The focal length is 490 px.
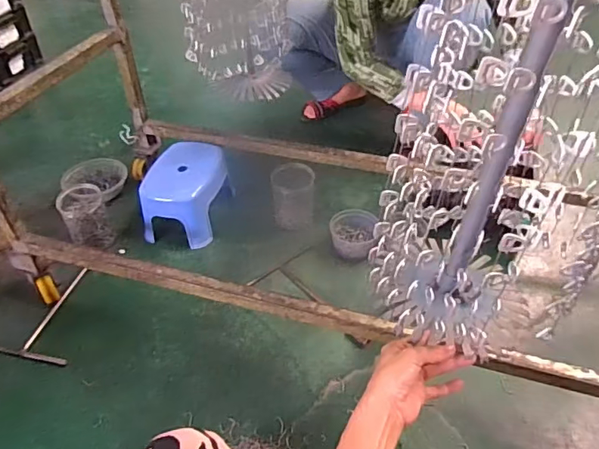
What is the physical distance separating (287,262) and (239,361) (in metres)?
0.27

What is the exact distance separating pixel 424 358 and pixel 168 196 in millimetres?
818

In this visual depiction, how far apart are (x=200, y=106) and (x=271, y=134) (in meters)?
0.29

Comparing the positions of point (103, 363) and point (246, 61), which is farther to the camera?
point (246, 61)

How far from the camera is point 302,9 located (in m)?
1.37

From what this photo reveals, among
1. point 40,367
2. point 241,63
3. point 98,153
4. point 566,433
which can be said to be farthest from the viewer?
point 98,153

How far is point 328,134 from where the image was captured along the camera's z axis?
1.73 metres

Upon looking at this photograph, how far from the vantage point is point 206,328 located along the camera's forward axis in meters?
1.01

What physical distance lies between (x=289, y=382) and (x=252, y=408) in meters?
0.08

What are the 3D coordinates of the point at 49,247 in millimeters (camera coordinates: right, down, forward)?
(-502, 46, 992)

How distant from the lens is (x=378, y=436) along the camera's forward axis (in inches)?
19.06

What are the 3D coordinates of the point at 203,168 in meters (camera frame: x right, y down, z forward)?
(-0.240, -0.140, 1.228)

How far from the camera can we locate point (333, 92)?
1.61m

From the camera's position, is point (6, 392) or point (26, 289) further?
point (26, 289)

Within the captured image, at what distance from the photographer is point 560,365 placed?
2.501 ft

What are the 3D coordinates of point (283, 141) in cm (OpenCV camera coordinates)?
(-4.1, -21.1, 125.9)

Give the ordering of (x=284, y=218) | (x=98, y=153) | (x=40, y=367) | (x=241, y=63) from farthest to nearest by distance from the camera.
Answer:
(x=98, y=153) > (x=284, y=218) > (x=241, y=63) > (x=40, y=367)

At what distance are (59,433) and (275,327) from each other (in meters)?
0.43

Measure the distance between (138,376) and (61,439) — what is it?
159 millimetres

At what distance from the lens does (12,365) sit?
947mm

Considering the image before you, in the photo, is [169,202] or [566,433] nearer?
[566,433]

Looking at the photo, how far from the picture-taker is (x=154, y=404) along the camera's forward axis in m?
0.90

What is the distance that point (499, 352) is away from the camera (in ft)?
2.52
